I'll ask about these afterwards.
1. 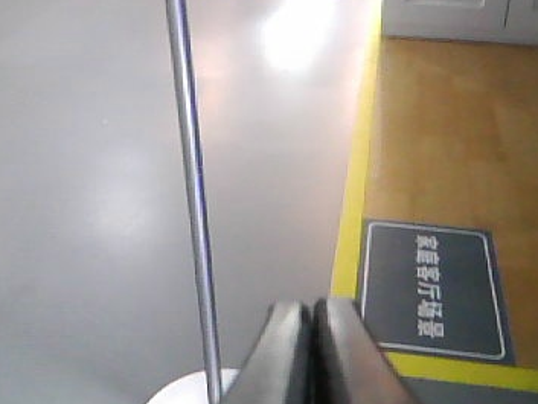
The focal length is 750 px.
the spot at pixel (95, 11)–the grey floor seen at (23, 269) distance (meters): 1.90
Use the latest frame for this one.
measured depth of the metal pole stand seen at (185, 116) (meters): 0.93
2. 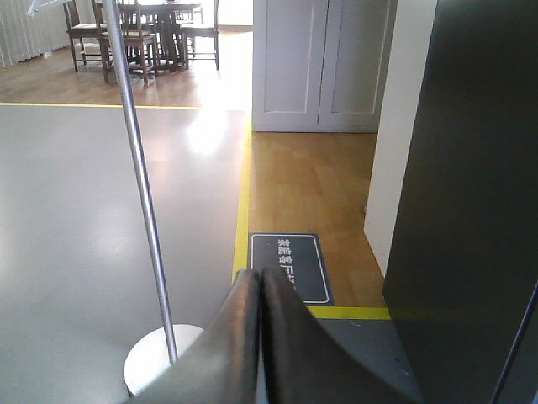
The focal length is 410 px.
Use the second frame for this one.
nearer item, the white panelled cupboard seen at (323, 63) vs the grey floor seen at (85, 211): grey floor
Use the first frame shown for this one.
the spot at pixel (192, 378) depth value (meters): 1.35
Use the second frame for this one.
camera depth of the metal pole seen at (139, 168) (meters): 0.89
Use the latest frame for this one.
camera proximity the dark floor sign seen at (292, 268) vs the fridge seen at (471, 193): fridge
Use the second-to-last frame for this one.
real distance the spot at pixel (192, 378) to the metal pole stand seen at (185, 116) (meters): 0.59
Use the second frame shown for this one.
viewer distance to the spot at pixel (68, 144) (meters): 2.88
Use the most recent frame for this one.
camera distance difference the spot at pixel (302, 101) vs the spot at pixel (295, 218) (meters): 1.05
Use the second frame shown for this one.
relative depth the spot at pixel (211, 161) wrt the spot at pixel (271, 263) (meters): 0.95
